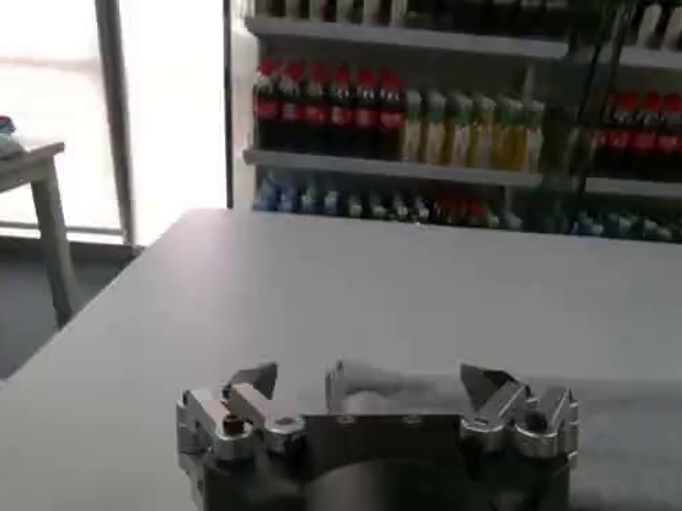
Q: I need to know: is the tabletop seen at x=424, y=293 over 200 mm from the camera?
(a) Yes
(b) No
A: a
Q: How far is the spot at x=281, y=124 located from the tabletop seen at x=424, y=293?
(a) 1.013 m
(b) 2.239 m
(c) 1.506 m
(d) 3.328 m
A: a
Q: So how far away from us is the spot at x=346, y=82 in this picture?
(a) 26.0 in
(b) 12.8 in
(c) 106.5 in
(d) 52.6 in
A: d
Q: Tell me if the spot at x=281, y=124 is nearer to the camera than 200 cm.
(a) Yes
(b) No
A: a
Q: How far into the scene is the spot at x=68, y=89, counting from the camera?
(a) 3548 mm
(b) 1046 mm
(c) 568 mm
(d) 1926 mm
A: d
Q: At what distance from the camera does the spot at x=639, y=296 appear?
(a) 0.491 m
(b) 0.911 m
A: a
